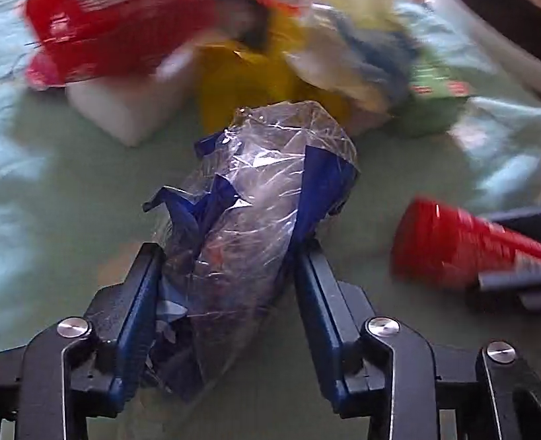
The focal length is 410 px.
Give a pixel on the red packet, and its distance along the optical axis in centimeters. (x=121, y=18), 13.2 cm
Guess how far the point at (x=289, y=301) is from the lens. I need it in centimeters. 15.8 cm
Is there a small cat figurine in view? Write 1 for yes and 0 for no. 0
